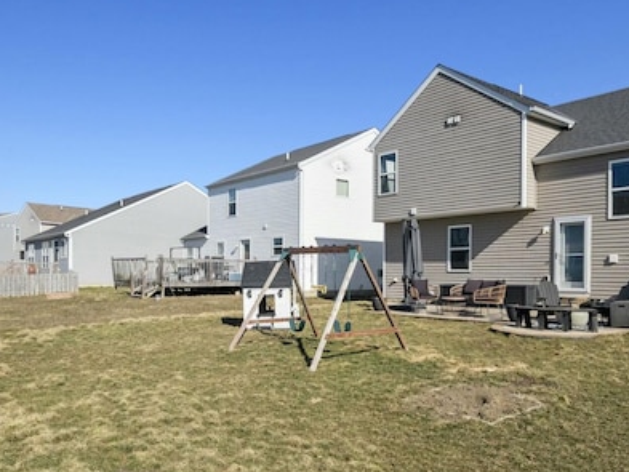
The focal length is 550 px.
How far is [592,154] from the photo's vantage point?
14917 millimetres

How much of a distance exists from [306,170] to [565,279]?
13.7 meters

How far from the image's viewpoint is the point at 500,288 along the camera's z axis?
14368 millimetres

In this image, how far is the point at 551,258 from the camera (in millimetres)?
15679

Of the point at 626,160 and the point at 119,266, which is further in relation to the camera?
the point at 119,266

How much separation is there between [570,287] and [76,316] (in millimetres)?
14599

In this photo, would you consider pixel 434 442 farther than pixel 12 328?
No

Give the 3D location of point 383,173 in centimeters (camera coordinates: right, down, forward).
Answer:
(249, -224, 2020)

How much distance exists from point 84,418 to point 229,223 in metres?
24.4

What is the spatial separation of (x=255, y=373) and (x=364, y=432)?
2963 mm

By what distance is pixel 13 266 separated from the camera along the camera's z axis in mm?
34295

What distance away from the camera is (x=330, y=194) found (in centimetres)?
2726

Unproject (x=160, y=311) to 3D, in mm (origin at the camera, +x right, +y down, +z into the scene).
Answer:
(-5033, 2474, 17820)

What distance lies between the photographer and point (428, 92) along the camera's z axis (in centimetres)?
1869

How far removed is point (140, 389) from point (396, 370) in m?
3.99

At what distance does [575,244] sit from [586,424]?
994 cm

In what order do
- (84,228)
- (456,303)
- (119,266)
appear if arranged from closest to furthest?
(456,303)
(119,266)
(84,228)

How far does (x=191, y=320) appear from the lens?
14866 mm

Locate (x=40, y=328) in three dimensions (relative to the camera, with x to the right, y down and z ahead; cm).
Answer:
(-699, 238, 1383)

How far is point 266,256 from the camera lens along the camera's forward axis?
91.6ft

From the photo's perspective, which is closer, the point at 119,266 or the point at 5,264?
the point at 119,266

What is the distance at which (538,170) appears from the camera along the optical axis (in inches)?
639

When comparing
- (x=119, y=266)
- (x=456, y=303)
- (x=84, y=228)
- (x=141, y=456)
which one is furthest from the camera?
(x=84, y=228)
